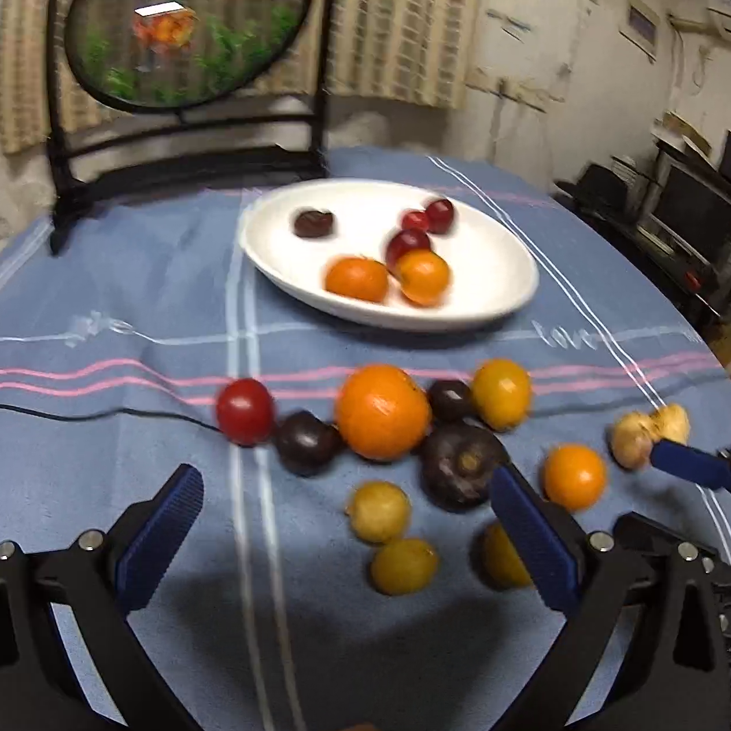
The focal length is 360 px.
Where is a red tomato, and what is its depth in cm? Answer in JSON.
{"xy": [244, 412], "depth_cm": 16.1}
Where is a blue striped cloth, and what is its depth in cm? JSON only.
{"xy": [55, 321], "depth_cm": 21.7}
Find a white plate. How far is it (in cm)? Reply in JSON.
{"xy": [508, 286], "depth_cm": 27.2}
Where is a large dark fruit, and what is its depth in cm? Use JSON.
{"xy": [461, 463], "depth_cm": 15.3}
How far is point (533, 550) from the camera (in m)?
0.075
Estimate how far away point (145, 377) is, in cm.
18.0
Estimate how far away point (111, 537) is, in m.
0.065
